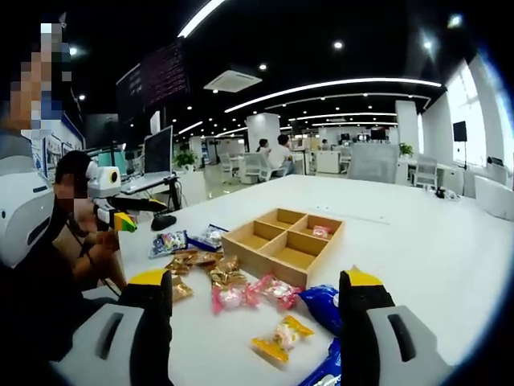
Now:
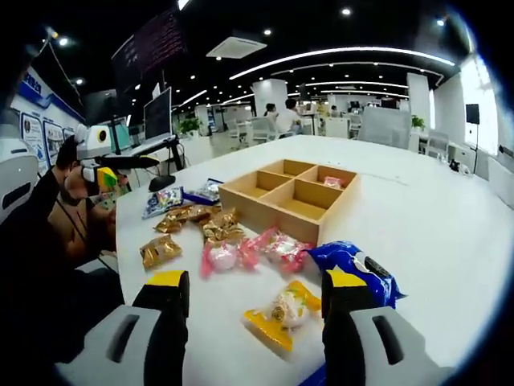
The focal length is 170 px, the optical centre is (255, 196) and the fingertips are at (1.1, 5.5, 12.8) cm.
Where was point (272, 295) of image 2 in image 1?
[271, 327]
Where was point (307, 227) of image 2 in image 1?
[298, 275]
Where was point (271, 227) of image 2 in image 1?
[268, 274]
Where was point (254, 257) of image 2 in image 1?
[255, 298]
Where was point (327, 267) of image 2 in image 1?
[312, 306]
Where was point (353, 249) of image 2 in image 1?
[333, 291]
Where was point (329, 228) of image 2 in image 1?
[316, 275]
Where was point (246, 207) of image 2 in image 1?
[246, 257]
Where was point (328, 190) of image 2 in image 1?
[316, 241]
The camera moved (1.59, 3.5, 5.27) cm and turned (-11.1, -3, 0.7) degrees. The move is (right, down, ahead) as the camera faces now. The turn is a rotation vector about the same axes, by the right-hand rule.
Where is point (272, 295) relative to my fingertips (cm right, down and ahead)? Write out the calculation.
Match in image 1: (271, 327)
Lens distortion: too large to triangulate
Estimated depth ≈ 15.4 cm
Right of the camera ≈ 1.8 cm
Down from the camera ≈ 10.3 cm
From the fingertips = (right, down, depth) − fingertips = (1.8, 10.3, 15.4) − (1.1, 5.5, 12.8) = (0.7, 4.8, 2.6) cm
Between the fingers? no
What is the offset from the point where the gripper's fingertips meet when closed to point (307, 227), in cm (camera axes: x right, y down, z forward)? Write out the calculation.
Match in image 1: (298, 275)
Lens distortion: too large to triangulate
Estimated depth ≈ 19.3 cm
Right of the camera ≈ 6.2 cm
Down from the camera ≈ 3.7 cm
From the fingertips = (right, down, depth) − fingertips = (6.2, 3.7, 19.3) − (1.1, 5.5, 12.8) = (5.1, -1.8, 6.5) cm
Between the fingers? no
